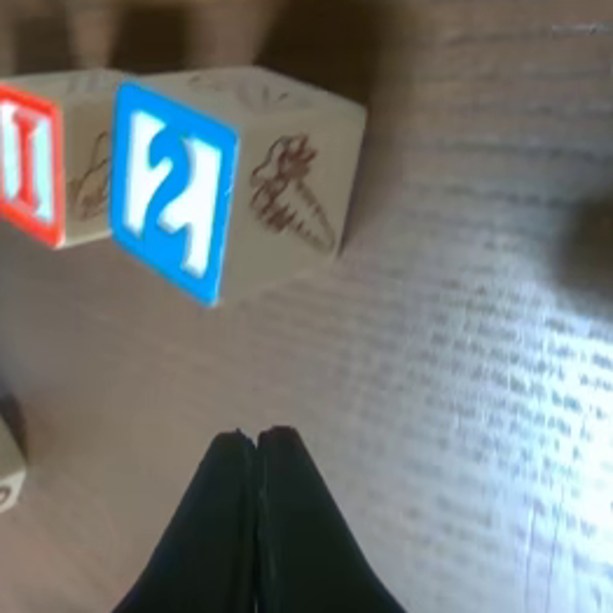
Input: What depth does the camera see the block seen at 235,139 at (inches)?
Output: 4.2 in
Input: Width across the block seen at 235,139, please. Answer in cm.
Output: 4.0 cm
